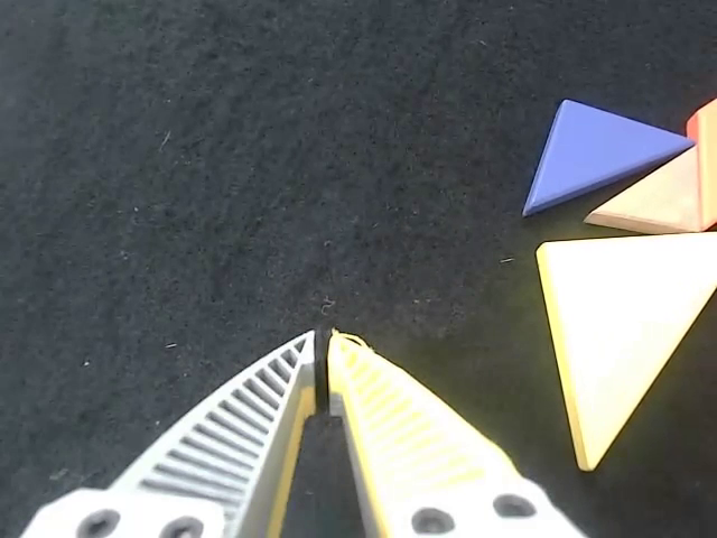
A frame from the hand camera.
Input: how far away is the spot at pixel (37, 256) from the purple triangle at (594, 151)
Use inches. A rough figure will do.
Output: 7
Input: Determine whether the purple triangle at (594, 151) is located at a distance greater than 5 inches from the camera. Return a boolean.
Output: true
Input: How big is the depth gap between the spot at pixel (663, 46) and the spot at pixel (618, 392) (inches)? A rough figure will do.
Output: 2
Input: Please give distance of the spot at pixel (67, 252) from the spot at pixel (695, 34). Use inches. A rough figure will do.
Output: 10
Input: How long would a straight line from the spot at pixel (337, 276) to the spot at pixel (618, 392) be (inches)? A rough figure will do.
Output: 3
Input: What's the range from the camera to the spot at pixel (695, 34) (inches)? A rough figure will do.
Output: 8
